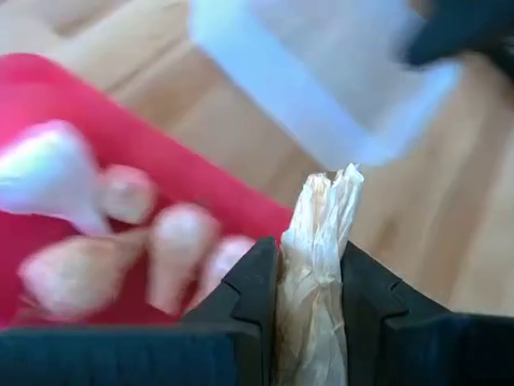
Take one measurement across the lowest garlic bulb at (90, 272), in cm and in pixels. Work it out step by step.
True size ≈ 4.1 cm
Edge pixels: (76, 236), (104, 308)
Apparent size = √((104 − 76)² + (308 − 236)²) = 77 px
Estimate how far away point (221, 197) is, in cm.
19.5
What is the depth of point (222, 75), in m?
0.27
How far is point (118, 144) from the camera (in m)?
0.19
